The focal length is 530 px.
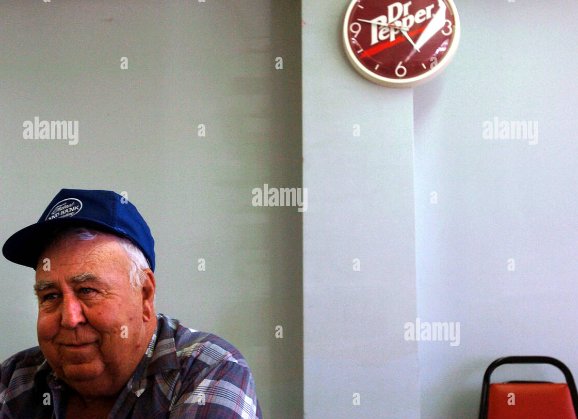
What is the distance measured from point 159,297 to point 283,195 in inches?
30.7

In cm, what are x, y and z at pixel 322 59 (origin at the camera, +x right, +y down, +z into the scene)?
(15, -69, 247)

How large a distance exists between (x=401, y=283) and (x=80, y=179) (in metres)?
1.64

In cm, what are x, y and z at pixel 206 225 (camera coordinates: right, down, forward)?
(-40, 8, 259)

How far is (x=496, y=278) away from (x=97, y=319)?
6.61 feet

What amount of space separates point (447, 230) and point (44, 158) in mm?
2028

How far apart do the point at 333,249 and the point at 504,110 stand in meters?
1.12

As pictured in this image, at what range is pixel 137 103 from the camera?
2.67 metres

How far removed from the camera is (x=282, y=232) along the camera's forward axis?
2.57 metres

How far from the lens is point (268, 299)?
2542mm

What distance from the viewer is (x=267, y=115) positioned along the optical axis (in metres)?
2.65

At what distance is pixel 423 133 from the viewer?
8.61 ft

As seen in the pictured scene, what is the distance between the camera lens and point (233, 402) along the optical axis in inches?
39.3

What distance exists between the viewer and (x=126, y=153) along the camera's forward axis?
2644mm

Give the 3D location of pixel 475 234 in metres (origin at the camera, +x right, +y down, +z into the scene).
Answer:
(0.90, 0.12, 2.58)

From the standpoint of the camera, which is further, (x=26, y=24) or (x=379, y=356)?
(x=26, y=24)

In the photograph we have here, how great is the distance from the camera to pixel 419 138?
2622 millimetres

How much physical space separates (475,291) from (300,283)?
0.84 metres

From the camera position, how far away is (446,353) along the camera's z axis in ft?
8.21
